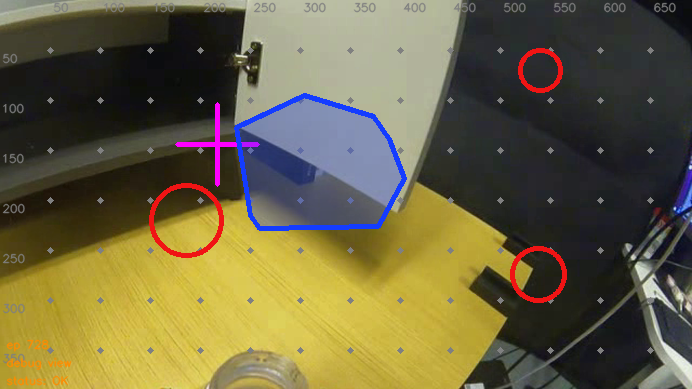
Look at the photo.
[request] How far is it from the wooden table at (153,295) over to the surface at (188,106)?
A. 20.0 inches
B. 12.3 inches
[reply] B
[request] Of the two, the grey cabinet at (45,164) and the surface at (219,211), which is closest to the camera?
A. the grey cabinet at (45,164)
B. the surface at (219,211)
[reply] A
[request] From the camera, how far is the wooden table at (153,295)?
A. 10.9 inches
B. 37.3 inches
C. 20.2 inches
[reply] A
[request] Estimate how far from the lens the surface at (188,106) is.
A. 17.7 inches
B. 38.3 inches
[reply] A
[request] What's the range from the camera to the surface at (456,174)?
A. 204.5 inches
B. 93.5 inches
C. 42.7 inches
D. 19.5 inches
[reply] C
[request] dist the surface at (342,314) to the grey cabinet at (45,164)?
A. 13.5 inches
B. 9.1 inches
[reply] A
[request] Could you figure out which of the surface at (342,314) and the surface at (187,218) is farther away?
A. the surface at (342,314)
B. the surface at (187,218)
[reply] B
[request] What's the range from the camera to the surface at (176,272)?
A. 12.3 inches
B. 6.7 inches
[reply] A
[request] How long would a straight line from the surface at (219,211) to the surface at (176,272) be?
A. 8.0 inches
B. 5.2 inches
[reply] B
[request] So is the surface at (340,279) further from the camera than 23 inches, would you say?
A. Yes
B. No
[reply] B
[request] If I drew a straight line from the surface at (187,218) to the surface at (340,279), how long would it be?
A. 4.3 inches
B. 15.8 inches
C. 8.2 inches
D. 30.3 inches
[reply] C
